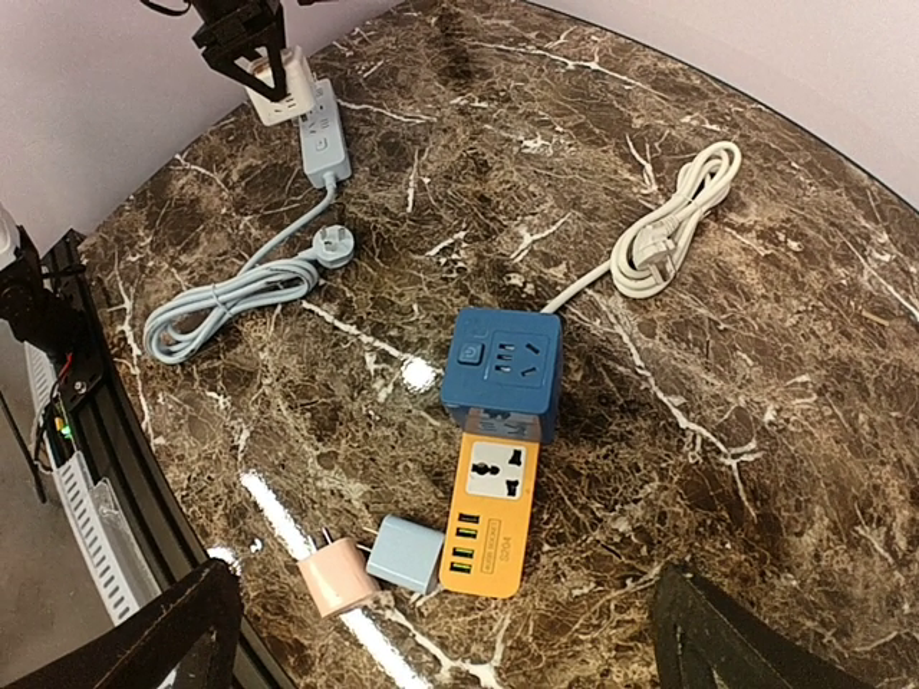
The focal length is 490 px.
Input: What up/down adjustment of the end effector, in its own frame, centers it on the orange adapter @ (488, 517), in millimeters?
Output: down by 129 mm
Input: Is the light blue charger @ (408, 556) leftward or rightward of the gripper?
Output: left
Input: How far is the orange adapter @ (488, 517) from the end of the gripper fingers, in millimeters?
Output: 199 mm
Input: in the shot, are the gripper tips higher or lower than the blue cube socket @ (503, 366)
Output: lower
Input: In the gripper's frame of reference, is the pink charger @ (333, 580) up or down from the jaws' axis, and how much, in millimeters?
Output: down by 171 mm
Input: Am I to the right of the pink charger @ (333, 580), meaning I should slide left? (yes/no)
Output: yes
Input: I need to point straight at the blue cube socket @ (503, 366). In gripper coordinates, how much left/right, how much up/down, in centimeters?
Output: right by 2.9 cm / down by 3.5 cm
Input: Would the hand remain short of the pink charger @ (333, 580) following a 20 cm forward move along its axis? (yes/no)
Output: no
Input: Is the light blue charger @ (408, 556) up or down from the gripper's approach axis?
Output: down
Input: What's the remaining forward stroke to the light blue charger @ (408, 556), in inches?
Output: 5.5 in
